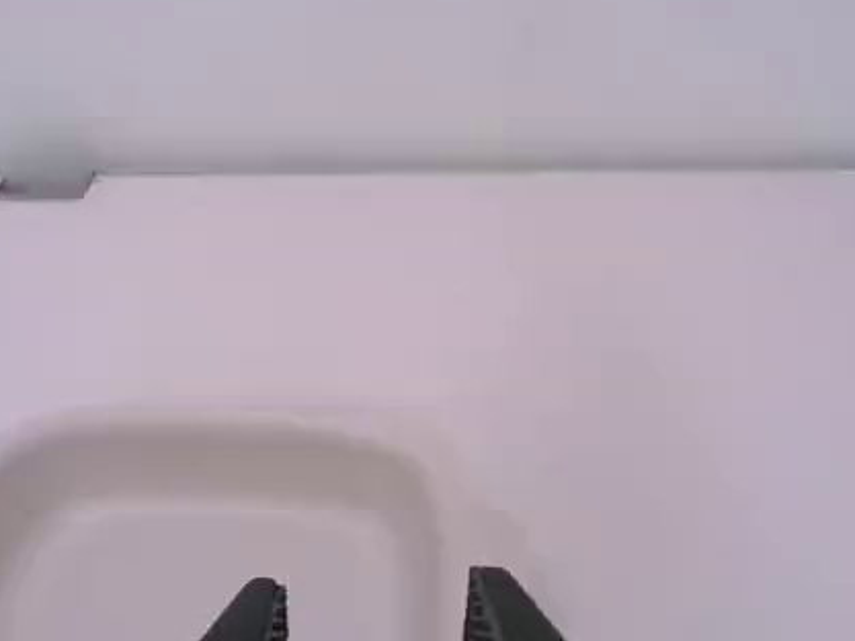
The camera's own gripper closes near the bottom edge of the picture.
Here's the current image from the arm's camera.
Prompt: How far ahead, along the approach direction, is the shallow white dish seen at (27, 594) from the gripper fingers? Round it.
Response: Close to 16cm.

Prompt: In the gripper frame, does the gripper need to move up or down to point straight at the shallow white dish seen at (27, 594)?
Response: Move down.

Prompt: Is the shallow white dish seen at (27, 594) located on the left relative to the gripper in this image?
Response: yep

